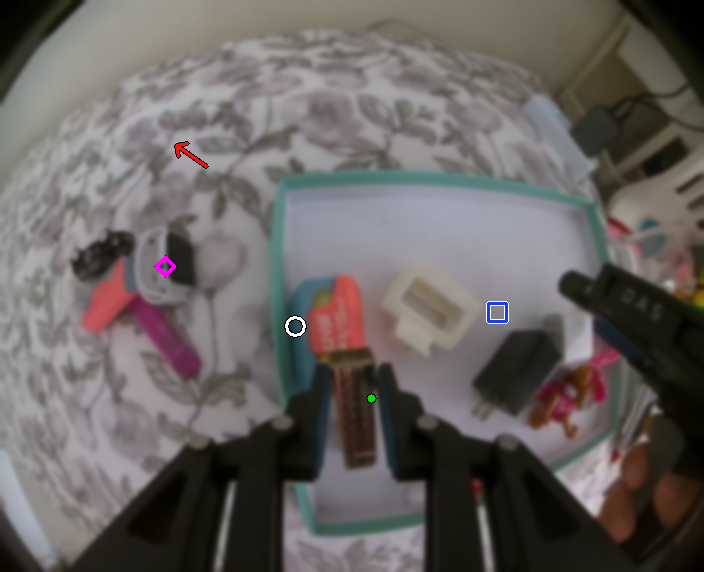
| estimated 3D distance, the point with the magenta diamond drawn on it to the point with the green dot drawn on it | 14.6 cm |
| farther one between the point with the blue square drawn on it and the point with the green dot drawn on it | The point with the blue square drawn on it |
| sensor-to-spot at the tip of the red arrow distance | 18.7 cm |
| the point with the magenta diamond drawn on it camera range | 14.2 cm |
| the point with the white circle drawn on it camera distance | 15.3 cm |
